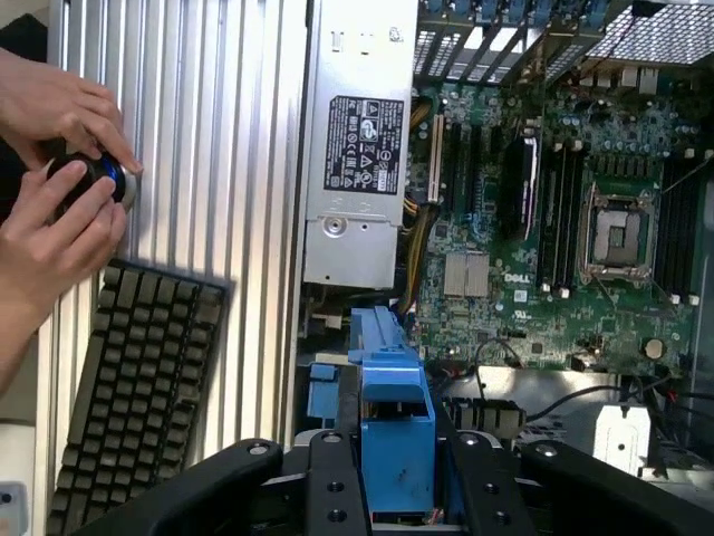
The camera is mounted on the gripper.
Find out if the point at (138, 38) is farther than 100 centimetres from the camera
No.
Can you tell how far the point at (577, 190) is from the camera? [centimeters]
It's 44.9 centimetres away.
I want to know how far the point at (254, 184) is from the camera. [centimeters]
47.3 centimetres or so.
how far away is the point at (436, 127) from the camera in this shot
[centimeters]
Its depth is about 43.6 centimetres.
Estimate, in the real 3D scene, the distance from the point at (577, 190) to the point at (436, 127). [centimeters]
Best guess: 15.9 centimetres.
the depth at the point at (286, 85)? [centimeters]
Depth: 46.7 centimetres.
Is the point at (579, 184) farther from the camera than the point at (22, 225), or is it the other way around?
The point at (579, 184) is further away.
